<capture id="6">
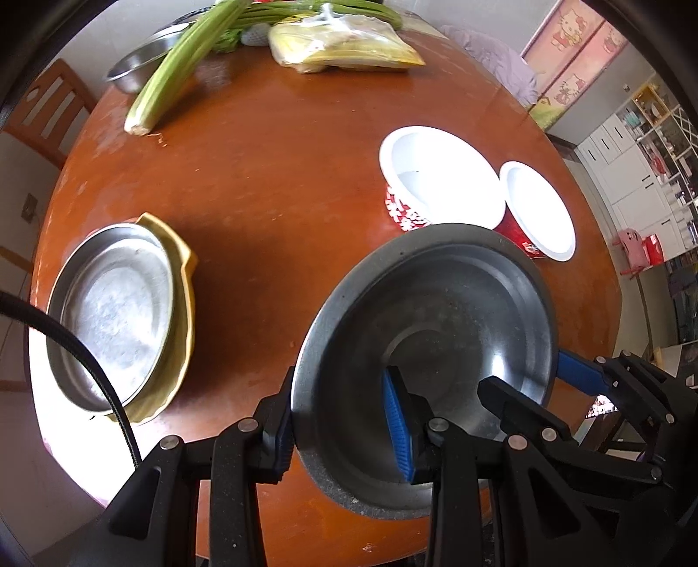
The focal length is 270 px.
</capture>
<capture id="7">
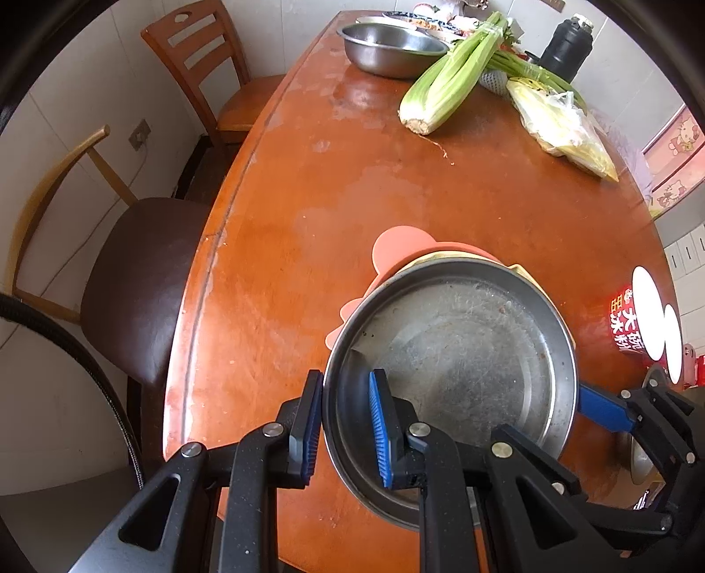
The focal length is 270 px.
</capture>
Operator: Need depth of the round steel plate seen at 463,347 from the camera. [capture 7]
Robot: 13.1 cm
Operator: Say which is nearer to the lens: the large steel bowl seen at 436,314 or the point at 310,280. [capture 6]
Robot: the large steel bowl seen at 436,314
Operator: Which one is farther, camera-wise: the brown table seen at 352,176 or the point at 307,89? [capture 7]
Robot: the point at 307,89
